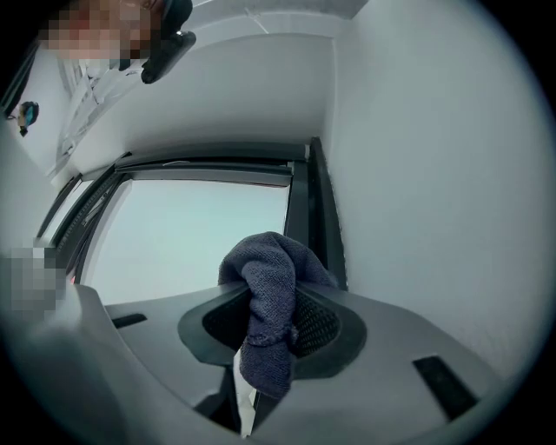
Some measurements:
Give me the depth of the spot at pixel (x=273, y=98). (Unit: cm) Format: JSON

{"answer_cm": 27.9}

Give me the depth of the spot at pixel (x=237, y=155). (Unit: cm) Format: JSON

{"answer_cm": 30.1}

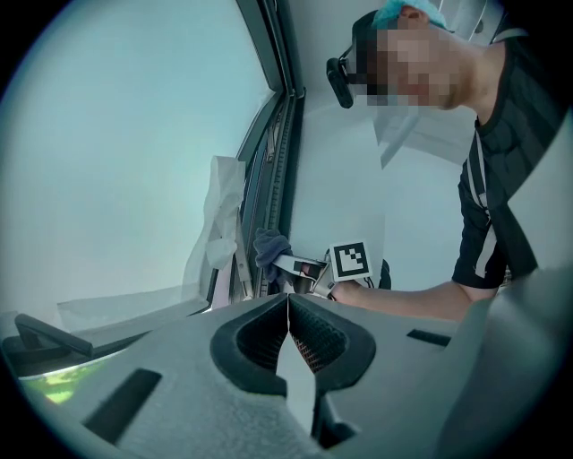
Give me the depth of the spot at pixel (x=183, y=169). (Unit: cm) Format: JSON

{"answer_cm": 21.4}

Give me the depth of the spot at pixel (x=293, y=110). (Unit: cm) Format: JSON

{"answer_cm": 37.9}

